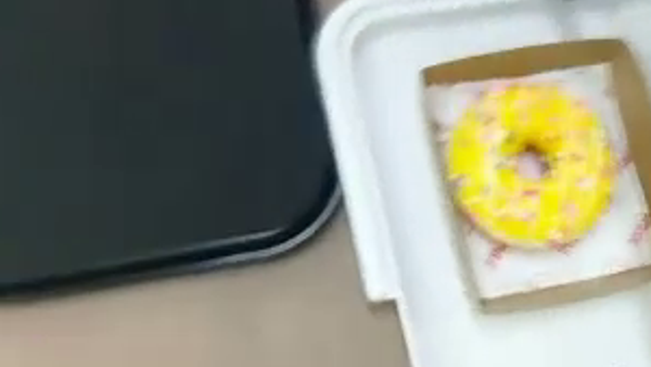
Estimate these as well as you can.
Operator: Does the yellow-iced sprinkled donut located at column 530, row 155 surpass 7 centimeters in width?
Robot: yep
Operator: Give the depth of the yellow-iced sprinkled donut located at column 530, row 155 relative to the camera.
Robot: Its depth is about 0.434 meters.
